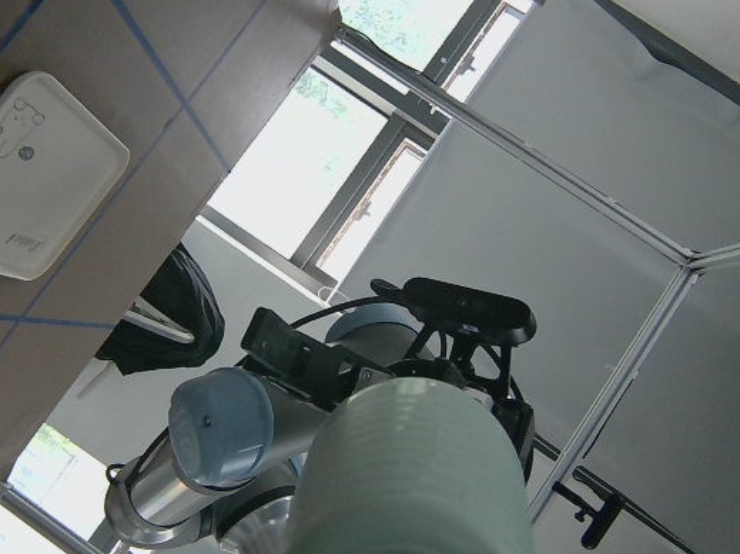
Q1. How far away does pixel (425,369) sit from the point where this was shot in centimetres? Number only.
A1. 40

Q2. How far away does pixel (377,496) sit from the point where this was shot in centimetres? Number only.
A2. 14

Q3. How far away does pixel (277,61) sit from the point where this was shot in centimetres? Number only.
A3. 123

